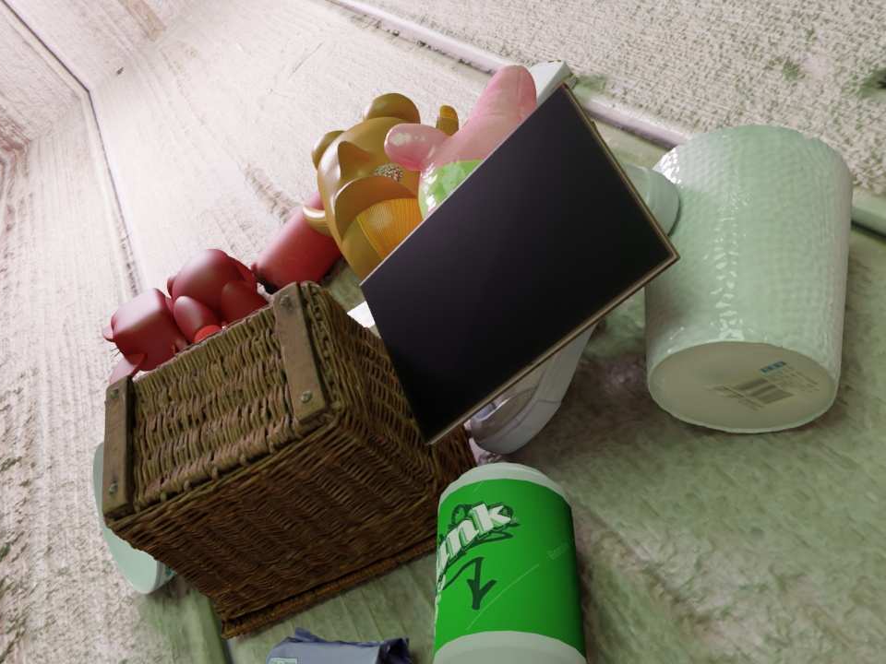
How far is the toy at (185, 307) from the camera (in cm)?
99.1
